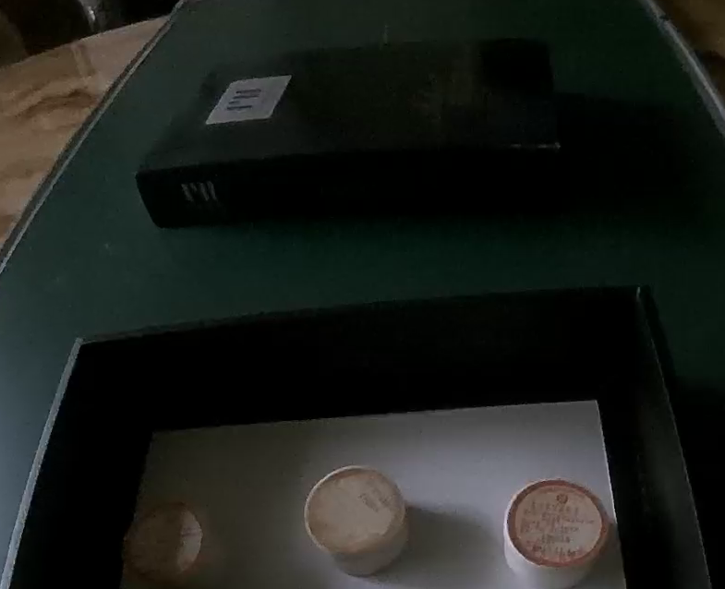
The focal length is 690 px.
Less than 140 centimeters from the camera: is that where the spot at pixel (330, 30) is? Yep.
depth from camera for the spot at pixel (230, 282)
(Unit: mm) 409 millimeters.
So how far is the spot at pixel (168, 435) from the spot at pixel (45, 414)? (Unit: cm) 9.2 centimeters.
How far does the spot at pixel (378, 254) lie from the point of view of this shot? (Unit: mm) 403 millimeters.
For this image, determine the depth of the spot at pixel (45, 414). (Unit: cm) 36.2 centimeters.
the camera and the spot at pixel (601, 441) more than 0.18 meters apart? Yep.
